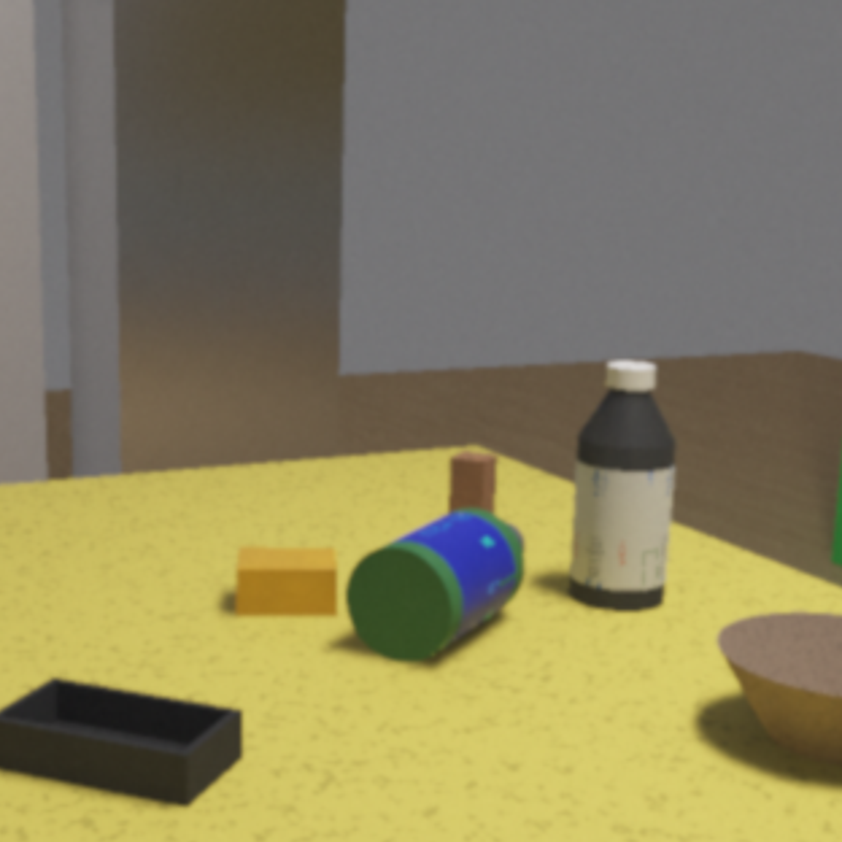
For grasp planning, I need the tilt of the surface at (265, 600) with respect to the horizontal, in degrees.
89 degrees
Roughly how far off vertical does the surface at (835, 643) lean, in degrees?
32 degrees
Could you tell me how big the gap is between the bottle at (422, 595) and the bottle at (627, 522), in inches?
1.2 in
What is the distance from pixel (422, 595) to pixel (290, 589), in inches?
4.6 in
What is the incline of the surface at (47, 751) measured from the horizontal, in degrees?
90 degrees
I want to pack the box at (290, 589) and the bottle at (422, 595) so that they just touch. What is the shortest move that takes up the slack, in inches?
1.3 in
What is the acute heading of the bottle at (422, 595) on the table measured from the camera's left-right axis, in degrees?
63 degrees
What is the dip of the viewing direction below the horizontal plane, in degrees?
11 degrees
